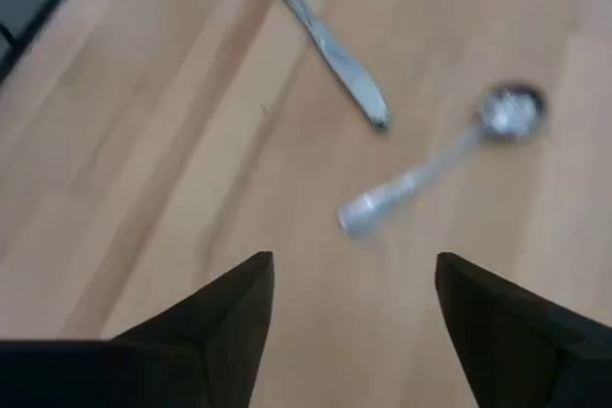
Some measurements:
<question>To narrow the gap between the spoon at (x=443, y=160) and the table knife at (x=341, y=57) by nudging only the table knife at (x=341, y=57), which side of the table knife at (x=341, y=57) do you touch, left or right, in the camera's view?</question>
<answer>left</answer>
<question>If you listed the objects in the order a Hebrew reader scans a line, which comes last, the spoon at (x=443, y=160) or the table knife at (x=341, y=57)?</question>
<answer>the table knife</answer>
